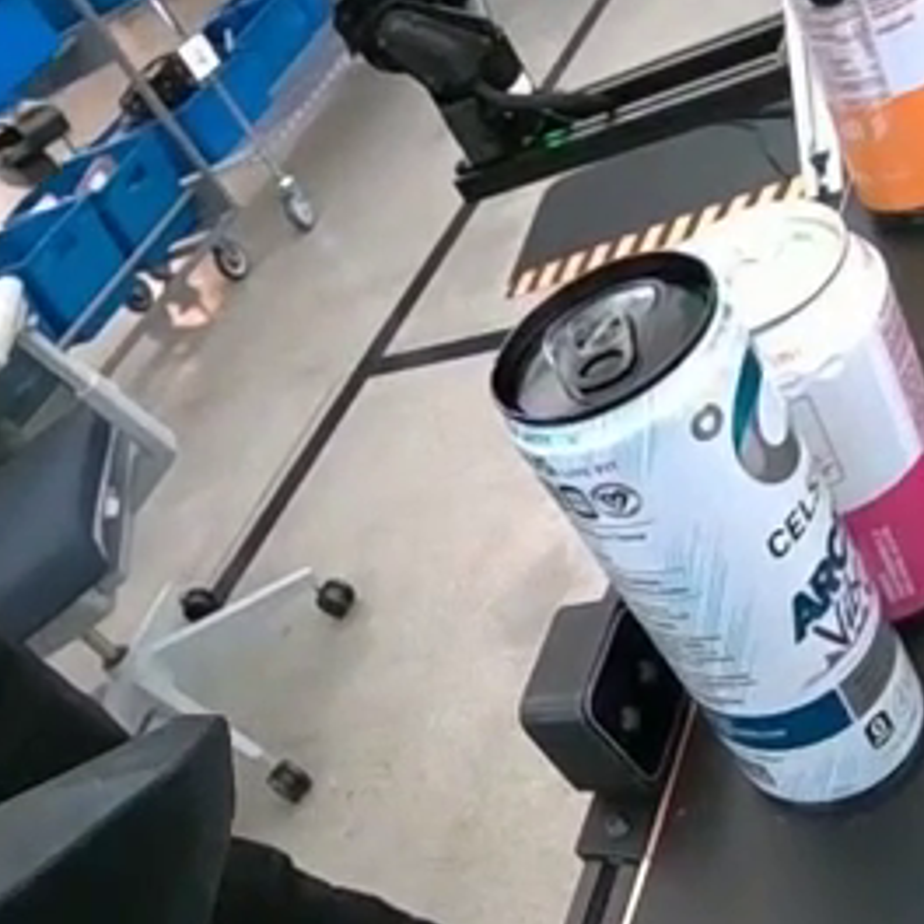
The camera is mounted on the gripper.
The true width of the white-and-blue can @ (645, 414) is 5.3 cm.
The distance from the white-and-blue can @ (645, 414) to the orange can @ (897, 43) is 28.8 cm.
Out of the pink-sided can @ (803, 274) and the white-and-blue can @ (645, 414), the one further from the camera is the pink-sided can.
In this image, the depth of the orange can @ (897, 43) is roughly 43.2 cm.
